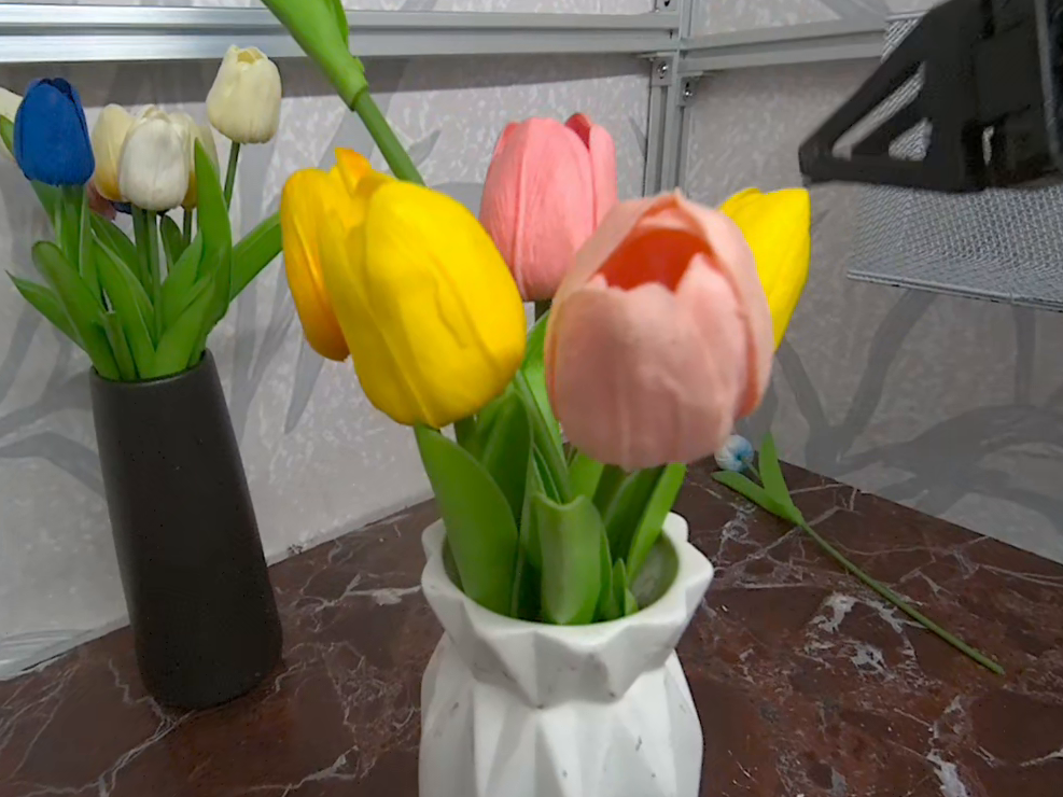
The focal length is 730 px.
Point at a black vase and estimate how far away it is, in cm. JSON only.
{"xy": [199, 599], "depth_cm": 45.1}
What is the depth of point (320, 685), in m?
0.500
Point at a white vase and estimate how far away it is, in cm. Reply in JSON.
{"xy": [559, 719], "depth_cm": 16.9}
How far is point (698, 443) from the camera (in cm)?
11.6
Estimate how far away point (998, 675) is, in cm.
47.2
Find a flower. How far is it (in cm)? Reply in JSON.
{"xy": [659, 330], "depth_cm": 10.3}
